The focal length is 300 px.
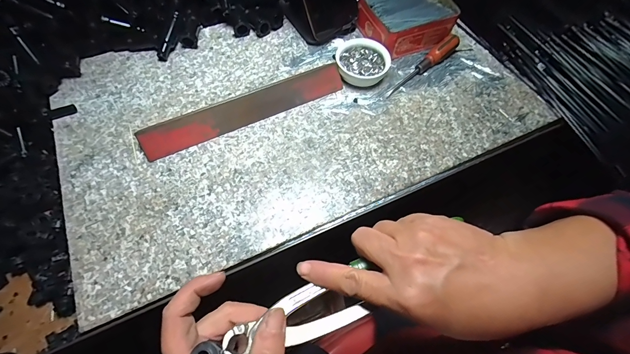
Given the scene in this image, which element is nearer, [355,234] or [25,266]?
[355,234]

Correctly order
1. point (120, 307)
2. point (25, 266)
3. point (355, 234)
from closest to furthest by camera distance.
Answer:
1. point (355, 234)
2. point (120, 307)
3. point (25, 266)

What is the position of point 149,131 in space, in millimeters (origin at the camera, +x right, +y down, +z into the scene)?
(-190, -53, 347)

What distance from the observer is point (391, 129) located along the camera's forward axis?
0.390 meters

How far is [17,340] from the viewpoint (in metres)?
0.289

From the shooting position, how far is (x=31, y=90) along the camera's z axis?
1.230ft

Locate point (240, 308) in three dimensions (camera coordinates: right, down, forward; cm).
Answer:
(-5.7, 10.0, 22.9)

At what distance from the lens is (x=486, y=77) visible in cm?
44.1

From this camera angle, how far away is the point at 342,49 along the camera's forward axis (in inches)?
16.47

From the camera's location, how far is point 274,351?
192 mm

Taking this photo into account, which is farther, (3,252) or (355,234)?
(3,252)

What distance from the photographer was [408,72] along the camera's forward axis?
433 mm

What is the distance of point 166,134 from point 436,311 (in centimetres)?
32.8

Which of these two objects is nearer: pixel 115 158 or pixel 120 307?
pixel 120 307

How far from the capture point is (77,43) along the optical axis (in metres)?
0.399

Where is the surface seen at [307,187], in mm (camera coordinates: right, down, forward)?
(-9, 12, 347)

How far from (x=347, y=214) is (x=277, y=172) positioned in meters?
0.094

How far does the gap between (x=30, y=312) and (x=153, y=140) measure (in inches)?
8.21

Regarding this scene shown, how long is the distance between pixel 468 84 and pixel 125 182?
0.464 meters

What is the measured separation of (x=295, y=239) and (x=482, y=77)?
358 mm

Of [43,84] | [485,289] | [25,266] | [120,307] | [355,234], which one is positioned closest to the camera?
[485,289]

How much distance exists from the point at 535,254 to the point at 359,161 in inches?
8.01

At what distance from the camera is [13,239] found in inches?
12.34
